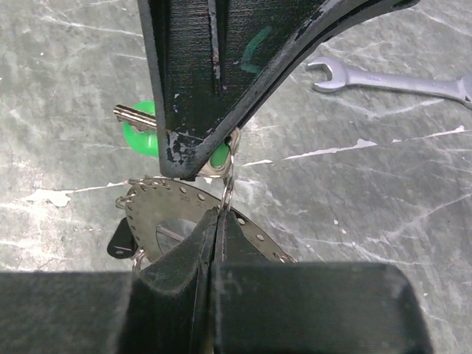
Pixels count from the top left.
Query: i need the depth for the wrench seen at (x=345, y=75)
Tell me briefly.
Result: Roughly 0.348 meters from the viewpoint.
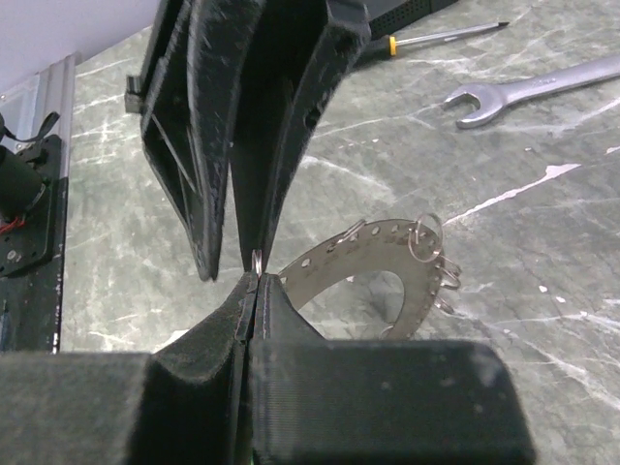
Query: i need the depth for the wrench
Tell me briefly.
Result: Roughly 0.330 meters from the viewpoint.
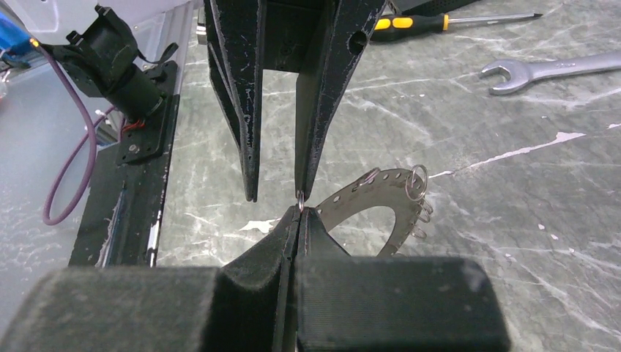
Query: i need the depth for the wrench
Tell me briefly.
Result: Roughly 0.314 meters from the viewpoint.
